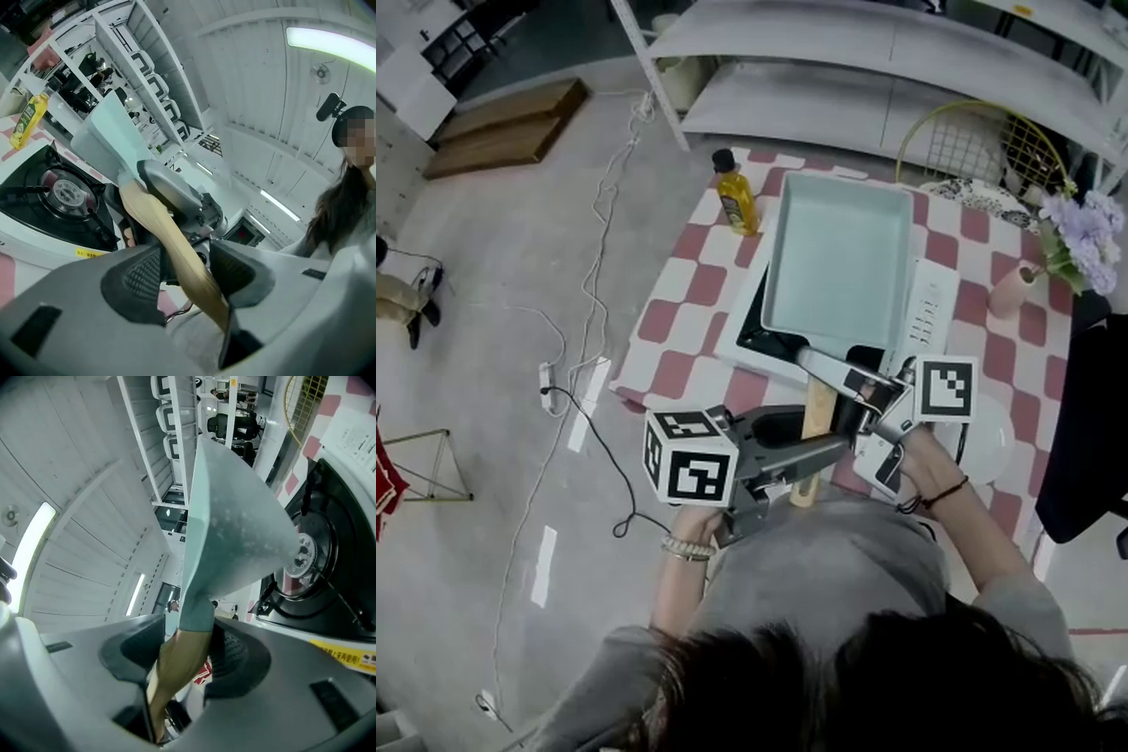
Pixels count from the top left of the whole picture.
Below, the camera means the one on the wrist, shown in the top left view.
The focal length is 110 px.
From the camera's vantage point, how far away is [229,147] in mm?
2853

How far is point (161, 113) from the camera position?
3.604 feet

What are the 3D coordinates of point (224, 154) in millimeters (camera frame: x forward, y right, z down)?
(2989, 1027, -950)

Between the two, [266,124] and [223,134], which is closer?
[266,124]

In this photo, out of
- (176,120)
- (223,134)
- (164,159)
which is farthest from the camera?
(223,134)

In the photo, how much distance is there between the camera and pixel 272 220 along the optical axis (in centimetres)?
363.2

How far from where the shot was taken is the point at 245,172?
324.2 centimetres

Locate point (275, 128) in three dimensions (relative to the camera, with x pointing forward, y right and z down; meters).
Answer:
(1.465, 1.489, -1.013)

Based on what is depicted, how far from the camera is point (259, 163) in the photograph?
2.44 m

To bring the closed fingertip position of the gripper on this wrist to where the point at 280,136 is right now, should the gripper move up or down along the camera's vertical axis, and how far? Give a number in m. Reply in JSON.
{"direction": "up", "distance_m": 0.945}

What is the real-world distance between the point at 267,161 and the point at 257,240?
4356 millimetres

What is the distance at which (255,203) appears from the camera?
4.01 meters

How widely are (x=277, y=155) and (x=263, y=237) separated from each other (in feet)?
14.82

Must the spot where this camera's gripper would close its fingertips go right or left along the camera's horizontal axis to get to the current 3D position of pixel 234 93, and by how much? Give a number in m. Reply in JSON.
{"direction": "right", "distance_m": 0.829}

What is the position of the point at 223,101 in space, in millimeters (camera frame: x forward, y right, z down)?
(1849, 710, -1741)

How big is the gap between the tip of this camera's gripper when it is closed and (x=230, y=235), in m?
6.08

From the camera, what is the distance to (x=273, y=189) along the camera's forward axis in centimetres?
257.6

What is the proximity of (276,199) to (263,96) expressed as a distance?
6.955ft

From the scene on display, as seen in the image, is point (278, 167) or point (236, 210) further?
point (236, 210)

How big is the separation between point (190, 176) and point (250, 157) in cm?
288.3

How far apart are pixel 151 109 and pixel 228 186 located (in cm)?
401.2

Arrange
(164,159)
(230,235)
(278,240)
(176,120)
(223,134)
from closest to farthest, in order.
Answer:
(176,120) < (164,159) < (223,134) < (278,240) < (230,235)

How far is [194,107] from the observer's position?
1244 millimetres

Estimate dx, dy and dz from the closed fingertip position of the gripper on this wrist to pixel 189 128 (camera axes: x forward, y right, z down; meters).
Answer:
(1.599, 0.019, -1.032)

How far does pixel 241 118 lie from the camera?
190.9cm

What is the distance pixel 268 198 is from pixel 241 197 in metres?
1.93
